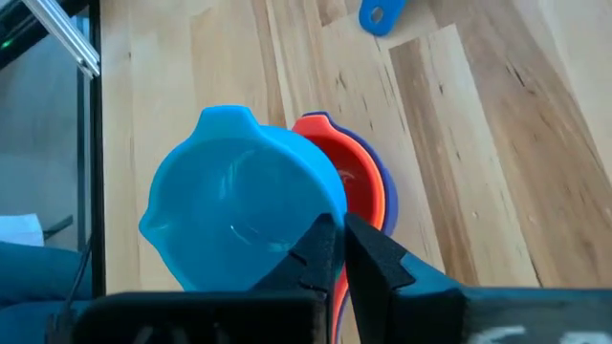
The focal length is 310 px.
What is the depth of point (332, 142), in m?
0.16
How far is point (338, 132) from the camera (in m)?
0.16
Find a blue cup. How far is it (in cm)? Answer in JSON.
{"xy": [247, 182], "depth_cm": 13.1}
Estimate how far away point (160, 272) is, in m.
0.28
